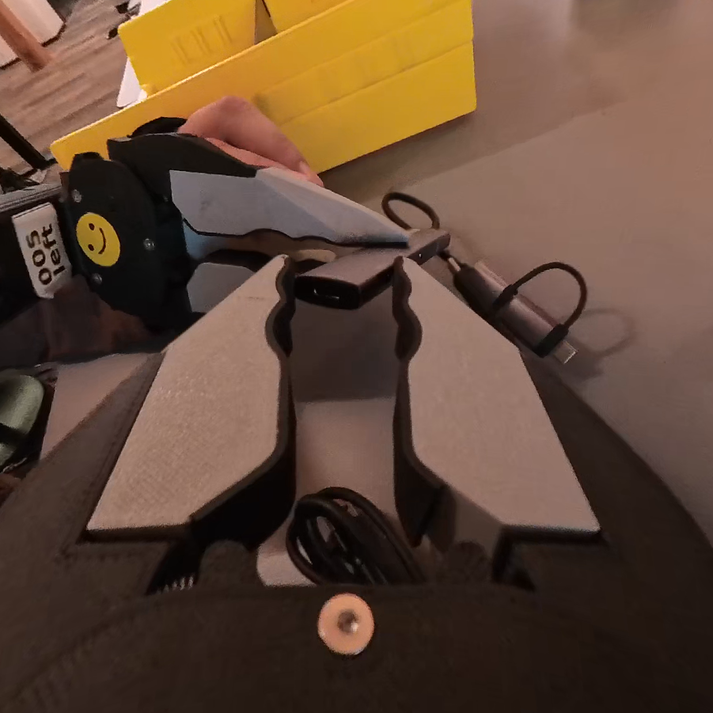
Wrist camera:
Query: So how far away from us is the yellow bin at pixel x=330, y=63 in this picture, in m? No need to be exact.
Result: 0.26 meters.
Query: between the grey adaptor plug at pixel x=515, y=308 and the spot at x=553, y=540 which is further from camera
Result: The grey adaptor plug at pixel x=515, y=308.
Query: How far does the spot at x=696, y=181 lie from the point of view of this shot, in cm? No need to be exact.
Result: 23 centimeters.
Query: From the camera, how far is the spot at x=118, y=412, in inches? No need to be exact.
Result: 3 inches.
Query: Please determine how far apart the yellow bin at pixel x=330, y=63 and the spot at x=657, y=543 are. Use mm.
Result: 286 millimeters.
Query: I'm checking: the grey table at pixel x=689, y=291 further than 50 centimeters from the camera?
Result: No.
